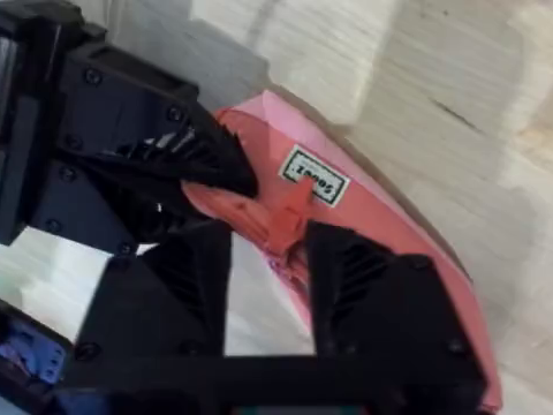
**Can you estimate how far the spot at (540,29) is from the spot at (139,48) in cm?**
23.2 cm.

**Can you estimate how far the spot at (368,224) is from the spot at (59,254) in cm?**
28.5 cm.

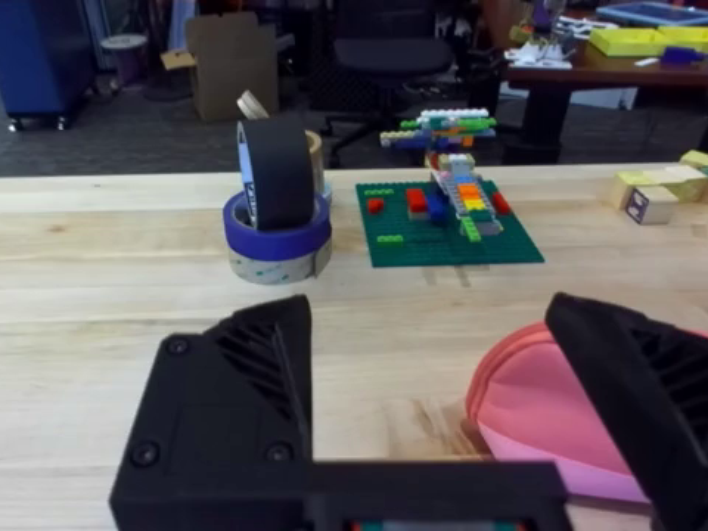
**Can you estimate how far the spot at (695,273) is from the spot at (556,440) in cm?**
29.1 cm.

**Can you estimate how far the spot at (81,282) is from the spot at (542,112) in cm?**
136.5 cm.

